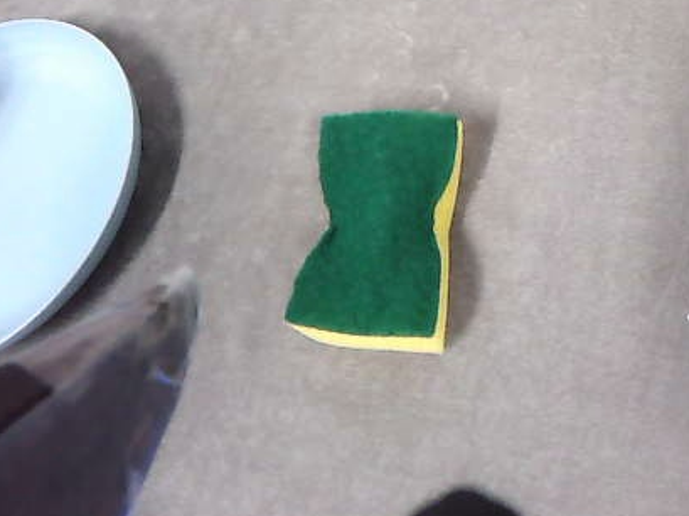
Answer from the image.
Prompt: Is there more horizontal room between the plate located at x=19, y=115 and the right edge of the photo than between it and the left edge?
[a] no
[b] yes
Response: [b]

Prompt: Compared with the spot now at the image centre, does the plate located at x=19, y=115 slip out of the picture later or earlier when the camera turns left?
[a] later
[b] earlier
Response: [a]

